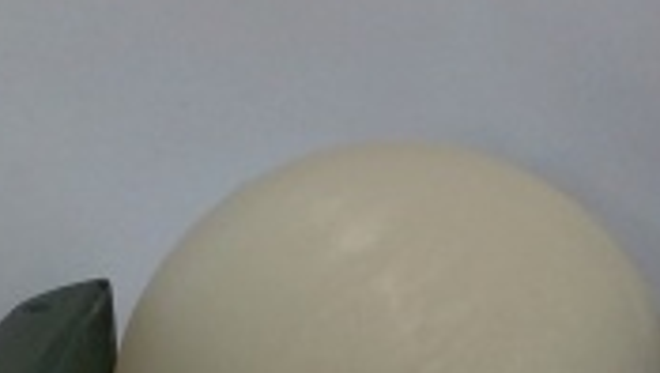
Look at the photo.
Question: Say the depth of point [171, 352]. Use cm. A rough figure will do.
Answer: The distance between the lens and point [171, 352] is 8 cm.

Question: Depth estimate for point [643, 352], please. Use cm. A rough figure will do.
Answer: The camera sees point [643, 352] at a depth of 8 cm.

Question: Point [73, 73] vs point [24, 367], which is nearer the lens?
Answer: Looking at point [73, 73] and point [24, 367], what sits nearer the lens is point [24, 367].

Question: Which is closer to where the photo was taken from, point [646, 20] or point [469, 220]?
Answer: Of point [646, 20] and point [469, 220], the one in front from the camera's view is point [469, 220].

